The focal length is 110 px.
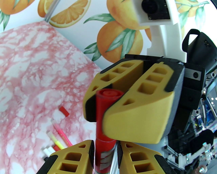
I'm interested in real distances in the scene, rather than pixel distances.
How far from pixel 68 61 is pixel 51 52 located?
10.4 cm

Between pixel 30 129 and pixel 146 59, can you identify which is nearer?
pixel 146 59

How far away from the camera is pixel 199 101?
79mm

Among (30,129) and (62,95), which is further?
(62,95)

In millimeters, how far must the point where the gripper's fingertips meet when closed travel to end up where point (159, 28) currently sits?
123

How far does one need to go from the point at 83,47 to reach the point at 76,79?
0.285 meters

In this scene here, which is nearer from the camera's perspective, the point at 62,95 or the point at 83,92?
the point at 62,95

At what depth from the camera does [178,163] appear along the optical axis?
63.6cm

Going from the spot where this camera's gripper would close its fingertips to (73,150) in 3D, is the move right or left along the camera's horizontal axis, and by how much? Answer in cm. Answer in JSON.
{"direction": "left", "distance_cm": 1.8}

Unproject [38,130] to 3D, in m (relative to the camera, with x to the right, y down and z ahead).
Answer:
(-0.194, 0.127, 0.274)

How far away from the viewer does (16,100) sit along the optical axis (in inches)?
10.60

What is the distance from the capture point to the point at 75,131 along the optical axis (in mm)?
360

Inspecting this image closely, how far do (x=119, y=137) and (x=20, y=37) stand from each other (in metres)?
0.594

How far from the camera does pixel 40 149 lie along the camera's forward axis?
242 mm

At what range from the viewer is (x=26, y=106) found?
11.31 inches

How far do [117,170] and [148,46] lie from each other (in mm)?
634

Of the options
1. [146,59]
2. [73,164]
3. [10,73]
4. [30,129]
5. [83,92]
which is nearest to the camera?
[73,164]

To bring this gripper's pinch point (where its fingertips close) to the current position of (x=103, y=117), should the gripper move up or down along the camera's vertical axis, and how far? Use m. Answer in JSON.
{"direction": "up", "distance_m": 0.031}

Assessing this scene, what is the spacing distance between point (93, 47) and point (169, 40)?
61.7 cm

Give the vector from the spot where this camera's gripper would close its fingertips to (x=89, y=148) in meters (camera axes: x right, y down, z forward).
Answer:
(-0.006, -0.002, -0.018)

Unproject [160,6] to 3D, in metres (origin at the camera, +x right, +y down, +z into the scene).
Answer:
(0.051, -0.073, 0.073)

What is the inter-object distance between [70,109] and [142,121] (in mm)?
377

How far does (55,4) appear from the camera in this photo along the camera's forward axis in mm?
533

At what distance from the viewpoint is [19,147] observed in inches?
7.88

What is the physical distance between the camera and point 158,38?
108 millimetres

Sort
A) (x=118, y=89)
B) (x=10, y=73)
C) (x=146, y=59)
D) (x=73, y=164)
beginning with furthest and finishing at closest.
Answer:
1. (x=10, y=73)
2. (x=146, y=59)
3. (x=118, y=89)
4. (x=73, y=164)

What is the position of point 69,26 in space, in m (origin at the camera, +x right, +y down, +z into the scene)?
(-0.231, -0.386, 0.629)
